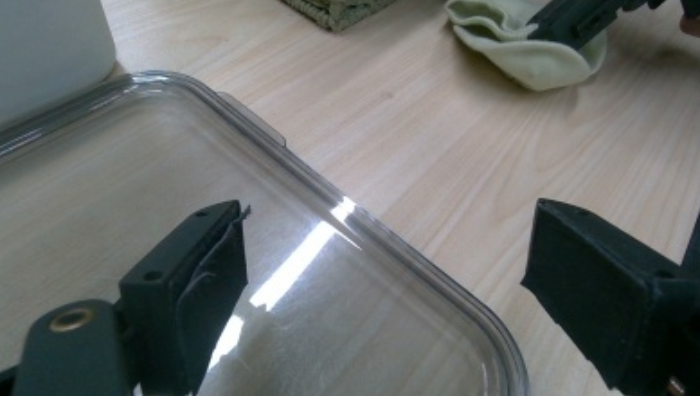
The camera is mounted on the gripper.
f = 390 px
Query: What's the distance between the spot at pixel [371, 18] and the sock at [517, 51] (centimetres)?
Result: It's about 8.7 centimetres.
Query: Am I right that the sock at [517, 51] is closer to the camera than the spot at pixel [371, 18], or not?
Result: Yes
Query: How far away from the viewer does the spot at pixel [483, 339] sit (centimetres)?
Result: The spot at pixel [483, 339] sits about 13.6 centimetres away.
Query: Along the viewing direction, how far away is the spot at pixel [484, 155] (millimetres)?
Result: Close to 186 millimetres.
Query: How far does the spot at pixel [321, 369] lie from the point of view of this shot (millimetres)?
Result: The camera is 123 millimetres from the spot at pixel [321, 369].
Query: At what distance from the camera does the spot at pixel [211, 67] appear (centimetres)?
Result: It's roughly 19.1 centimetres from the lens.
